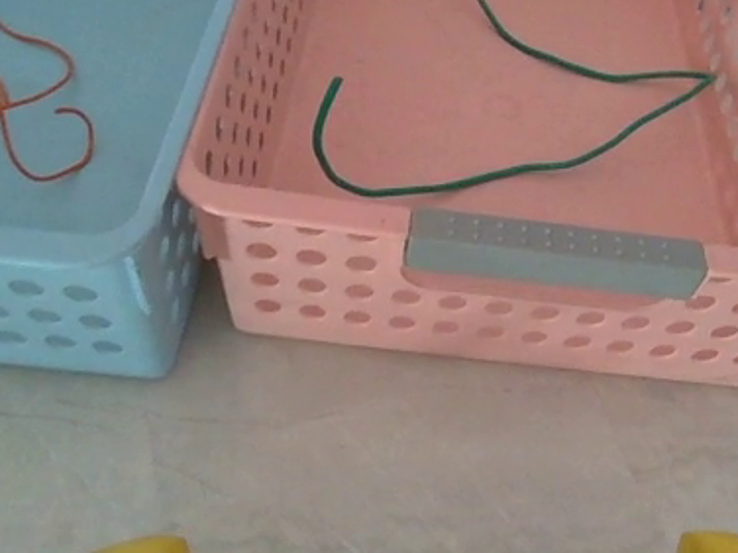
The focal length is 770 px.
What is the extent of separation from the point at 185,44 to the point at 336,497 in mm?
225

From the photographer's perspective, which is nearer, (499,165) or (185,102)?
(185,102)

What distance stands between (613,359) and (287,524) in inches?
4.74

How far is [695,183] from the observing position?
32.8cm

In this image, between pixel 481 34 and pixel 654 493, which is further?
pixel 481 34

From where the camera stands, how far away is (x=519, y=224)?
201 mm

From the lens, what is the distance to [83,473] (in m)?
0.242

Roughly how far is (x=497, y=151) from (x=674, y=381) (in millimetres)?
123

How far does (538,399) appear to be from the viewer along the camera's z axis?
0.265m

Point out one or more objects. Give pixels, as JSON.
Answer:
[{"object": "green cable", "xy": [519, 171]}]

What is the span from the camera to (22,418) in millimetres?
251

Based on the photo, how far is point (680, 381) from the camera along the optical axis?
0.889ft

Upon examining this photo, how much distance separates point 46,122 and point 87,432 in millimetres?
143

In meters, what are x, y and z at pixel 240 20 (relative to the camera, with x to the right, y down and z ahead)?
(-0.041, -0.082, 0.251)

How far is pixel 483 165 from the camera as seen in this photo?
1.071 feet

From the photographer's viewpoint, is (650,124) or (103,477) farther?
(650,124)

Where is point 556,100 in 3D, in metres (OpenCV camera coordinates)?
(0.087, -0.082, 0.354)

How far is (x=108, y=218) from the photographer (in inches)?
11.67
